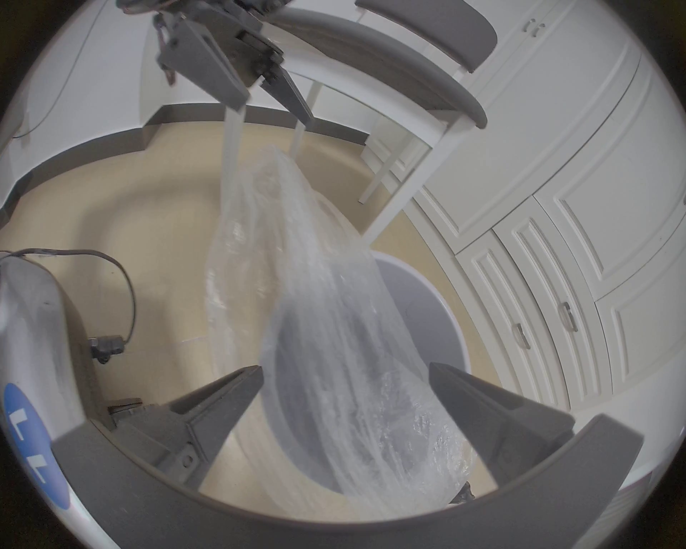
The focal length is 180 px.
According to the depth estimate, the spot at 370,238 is 37.6 cm from the camera.
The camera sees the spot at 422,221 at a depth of 77.4 cm.
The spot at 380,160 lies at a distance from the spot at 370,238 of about 73.8 cm.
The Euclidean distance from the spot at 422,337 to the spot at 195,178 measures 69.4 cm.
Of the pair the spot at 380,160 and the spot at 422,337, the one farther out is the spot at 380,160.
